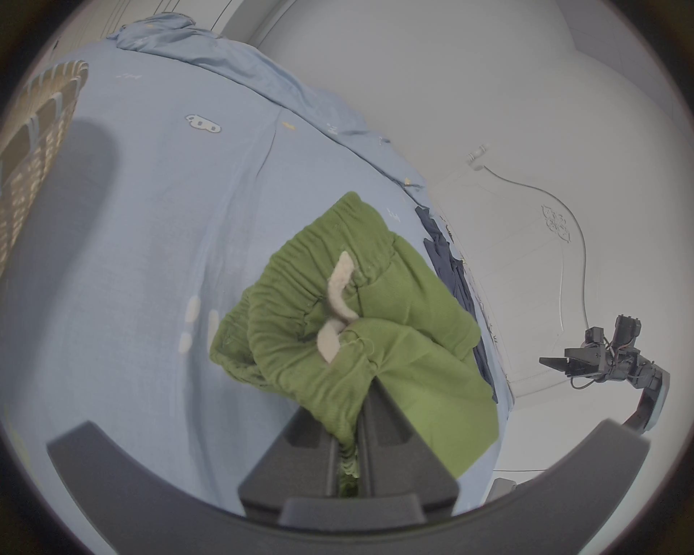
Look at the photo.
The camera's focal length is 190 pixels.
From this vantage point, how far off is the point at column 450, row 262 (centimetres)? Somewhere near 61 centimetres.
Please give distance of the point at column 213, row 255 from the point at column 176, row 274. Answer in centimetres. Around 3 centimetres.
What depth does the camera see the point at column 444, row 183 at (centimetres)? 111 centimetres, roughly.
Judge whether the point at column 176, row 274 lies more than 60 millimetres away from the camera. Yes
